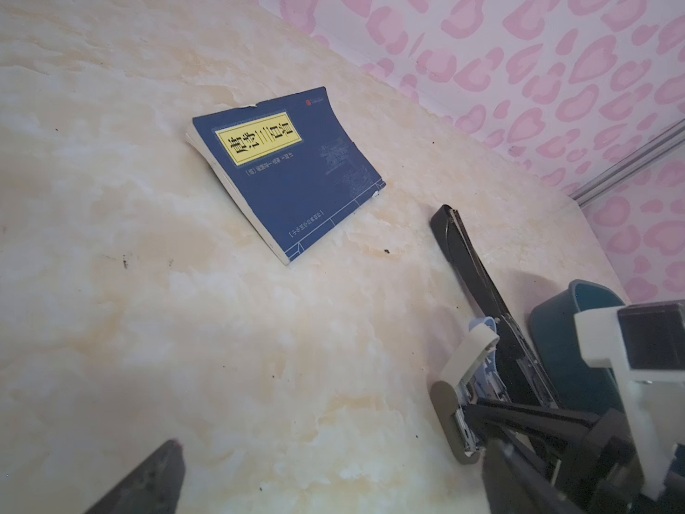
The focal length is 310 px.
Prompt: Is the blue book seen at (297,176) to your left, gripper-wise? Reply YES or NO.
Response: YES

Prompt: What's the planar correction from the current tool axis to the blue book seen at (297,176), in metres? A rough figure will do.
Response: left 0.03 and up 0.04

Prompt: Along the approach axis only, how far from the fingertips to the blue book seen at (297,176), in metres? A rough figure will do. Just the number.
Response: 0.25

